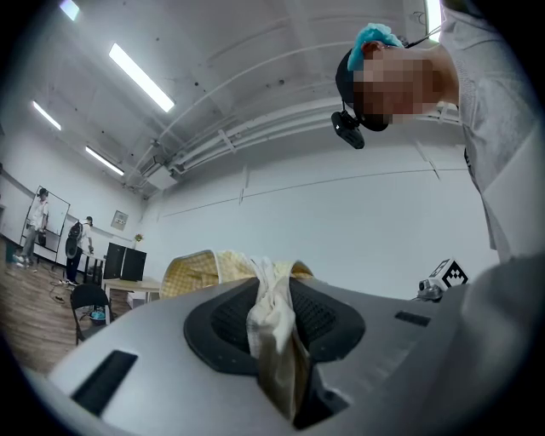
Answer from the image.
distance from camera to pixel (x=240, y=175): 1.91 meters
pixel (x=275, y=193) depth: 1.51 meters
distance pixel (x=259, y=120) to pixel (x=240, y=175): 0.87 meters
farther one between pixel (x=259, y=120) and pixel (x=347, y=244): pixel (x=259, y=120)
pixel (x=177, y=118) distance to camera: 1.31 meters
